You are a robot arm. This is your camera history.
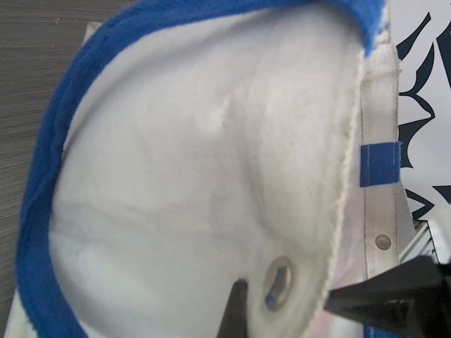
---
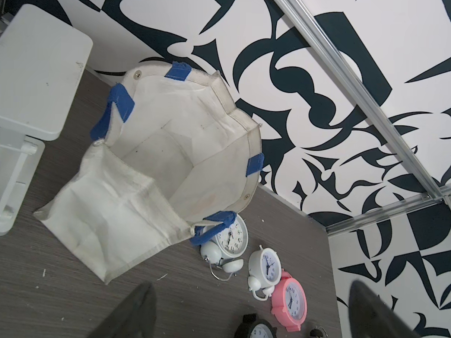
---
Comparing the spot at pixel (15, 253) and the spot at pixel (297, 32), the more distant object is the spot at pixel (297, 32).
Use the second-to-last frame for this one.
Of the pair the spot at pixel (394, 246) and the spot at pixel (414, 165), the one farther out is the spot at pixel (414, 165).
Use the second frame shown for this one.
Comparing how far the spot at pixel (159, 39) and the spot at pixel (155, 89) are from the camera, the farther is the spot at pixel (159, 39).
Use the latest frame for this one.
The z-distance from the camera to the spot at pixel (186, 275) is 54.4 centimetres.
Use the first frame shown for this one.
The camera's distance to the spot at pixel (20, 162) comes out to 24.4 centimetres.
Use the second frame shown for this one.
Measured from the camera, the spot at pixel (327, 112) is 62.7 centimetres away.
